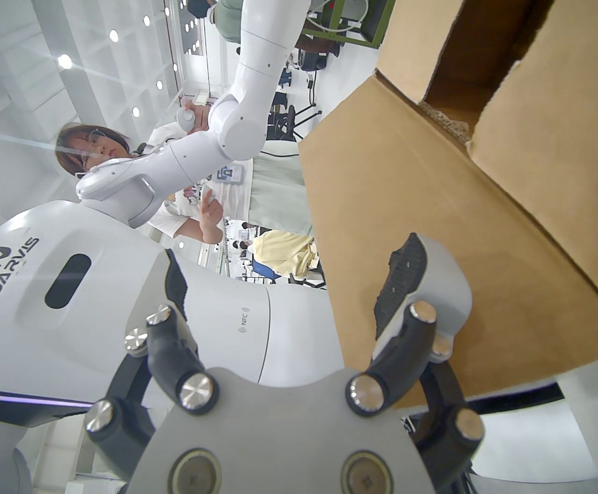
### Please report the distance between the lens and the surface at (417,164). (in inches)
6.0 inches

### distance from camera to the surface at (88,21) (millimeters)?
2966 millimeters

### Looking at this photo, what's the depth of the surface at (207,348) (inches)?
11.8 inches

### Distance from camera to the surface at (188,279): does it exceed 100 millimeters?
yes

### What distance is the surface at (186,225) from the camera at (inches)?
31.6 inches

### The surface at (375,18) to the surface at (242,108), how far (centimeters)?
166.0 centimeters

